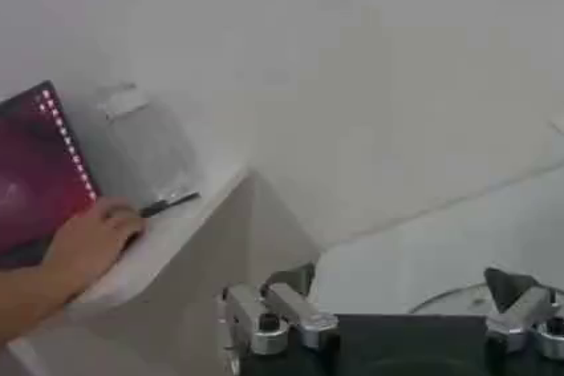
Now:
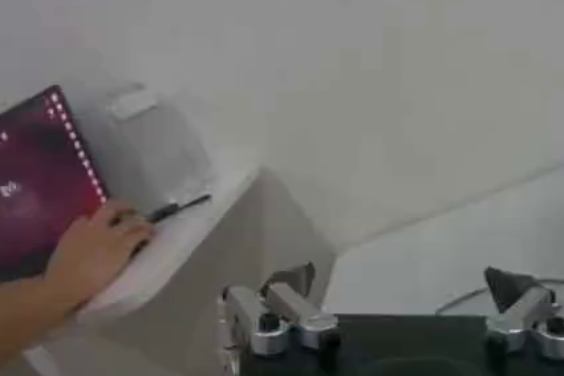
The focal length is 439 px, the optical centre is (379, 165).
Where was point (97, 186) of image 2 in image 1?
[87, 182]
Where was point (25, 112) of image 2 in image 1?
[16, 107]
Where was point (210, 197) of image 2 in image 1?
[198, 195]
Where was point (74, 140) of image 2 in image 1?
[65, 136]
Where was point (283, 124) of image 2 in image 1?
[271, 126]
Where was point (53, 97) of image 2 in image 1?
[45, 93]
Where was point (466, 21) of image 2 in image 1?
[450, 33]
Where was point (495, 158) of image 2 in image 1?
[475, 164]
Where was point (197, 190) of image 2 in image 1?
[185, 188]
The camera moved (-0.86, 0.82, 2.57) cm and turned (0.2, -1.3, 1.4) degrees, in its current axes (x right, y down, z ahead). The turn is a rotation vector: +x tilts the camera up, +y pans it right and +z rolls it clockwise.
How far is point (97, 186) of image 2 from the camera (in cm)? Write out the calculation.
In image 1: (87, 182)
Lens distortion: small
Without the rotation = (87, 182) rotated by (-0.2, 1.3, -1.4) degrees = (102, 190)
Disparity in x = 102 - 97 = 5 px, too small to triangulate
Depth: about 72.3 cm
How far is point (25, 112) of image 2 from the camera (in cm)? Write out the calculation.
In image 1: (16, 107)
Lens distortion: small
Without the rotation = (16, 107) rotated by (-0.2, 1.3, -1.4) degrees = (31, 118)
Disparity in x = 31 - 25 = 6 px, too small to triangulate
Depth: about 71.6 cm
